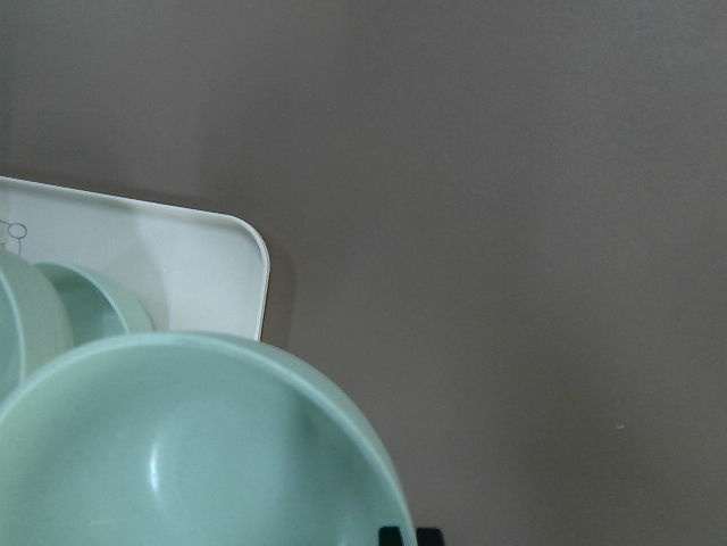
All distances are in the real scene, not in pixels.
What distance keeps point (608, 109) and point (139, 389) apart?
285 mm

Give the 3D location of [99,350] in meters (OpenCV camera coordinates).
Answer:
(-0.091, 0.027, 0.180)

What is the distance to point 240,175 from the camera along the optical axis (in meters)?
0.37

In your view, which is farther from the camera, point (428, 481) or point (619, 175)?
point (428, 481)

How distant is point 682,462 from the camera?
11.93 inches

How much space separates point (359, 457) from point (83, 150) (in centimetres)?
33.9

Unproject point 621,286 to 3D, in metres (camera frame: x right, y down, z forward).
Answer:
(0.150, 0.009, 0.307)

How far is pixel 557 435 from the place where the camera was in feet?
1.05

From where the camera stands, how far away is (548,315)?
319mm

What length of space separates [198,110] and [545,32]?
0.775 ft

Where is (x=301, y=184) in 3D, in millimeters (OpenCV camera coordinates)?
(-43, -59, 356)

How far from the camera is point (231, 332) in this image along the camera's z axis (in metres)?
0.37

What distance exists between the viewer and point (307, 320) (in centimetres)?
36.0

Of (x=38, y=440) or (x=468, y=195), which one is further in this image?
(x=468, y=195)

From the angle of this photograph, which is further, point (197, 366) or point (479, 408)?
point (479, 408)

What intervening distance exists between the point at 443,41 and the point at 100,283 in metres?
0.27

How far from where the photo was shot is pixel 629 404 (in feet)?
1.01

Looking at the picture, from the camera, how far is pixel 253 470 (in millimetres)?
205

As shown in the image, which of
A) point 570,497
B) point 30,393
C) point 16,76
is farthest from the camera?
point 16,76

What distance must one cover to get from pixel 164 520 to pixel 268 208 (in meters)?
0.21

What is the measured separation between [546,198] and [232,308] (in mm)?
222

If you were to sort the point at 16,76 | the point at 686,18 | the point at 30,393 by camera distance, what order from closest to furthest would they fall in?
the point at 30,393 < the point at 686,18 < the point at 16,76

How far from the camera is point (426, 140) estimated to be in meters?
0.33
